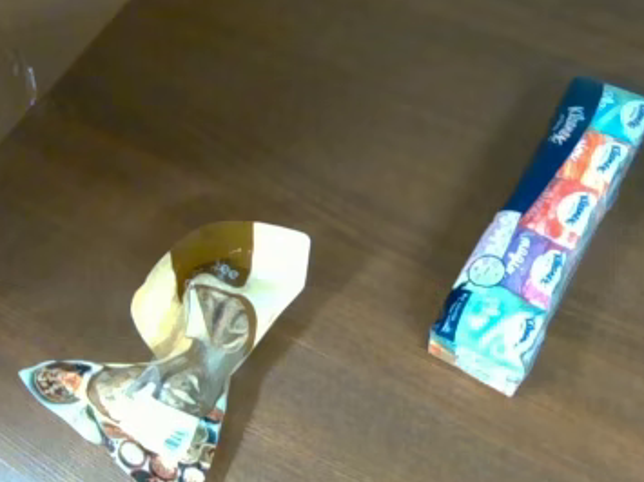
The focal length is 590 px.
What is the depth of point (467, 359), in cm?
42.2
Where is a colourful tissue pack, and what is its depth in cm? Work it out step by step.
Location: (488, 332)
Endpoints: (503, 209), (585, 249)
Span in the image = sqrt((585 - 503)^2 + (249 - 209)^2) = 91 px
Actual span: about 6.7 cm
Depth = focal length * actual span / span in the image = 590 * 6.7 / 91 = 43.4 cm
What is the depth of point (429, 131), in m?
0.538
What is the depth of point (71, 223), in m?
0.519
